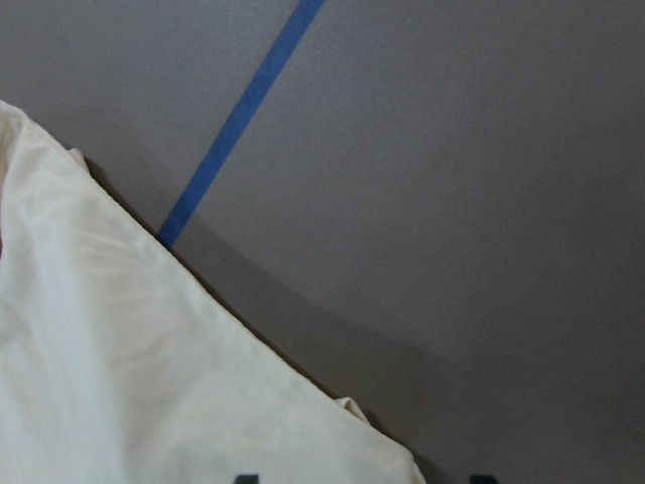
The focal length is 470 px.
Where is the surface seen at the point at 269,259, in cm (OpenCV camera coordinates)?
(-2.3, 0.8, 20.0)

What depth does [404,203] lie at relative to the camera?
0.184m

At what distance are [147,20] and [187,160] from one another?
0.074m

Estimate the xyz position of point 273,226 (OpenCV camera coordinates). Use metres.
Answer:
(-0.022, -0.006, 0.200)

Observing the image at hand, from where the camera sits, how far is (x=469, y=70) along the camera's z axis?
17.8 centimetres

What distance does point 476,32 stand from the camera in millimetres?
178

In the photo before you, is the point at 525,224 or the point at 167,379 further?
the point at 167,379

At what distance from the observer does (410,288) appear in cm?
18.1

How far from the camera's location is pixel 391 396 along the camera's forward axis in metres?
0.182

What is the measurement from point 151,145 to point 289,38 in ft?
0.268

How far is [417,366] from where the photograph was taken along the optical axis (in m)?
0.179

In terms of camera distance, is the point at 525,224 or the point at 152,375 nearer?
the point at 525,224

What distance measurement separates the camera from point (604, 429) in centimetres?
15.9

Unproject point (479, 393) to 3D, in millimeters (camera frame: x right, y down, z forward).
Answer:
(57, 57, 172)

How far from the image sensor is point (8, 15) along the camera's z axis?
255mm

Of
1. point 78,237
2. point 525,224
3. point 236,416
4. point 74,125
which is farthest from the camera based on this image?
point 74,125

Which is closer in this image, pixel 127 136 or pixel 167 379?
pixel 167 379

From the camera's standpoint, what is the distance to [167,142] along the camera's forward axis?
219 millimetres

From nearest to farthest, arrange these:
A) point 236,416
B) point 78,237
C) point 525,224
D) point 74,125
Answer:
point 525,224 < point 236,416 < point 78,237 < point 74,125

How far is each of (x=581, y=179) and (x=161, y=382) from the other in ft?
0.601

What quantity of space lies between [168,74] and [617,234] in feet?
0.655

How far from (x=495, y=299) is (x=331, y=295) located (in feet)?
0.207
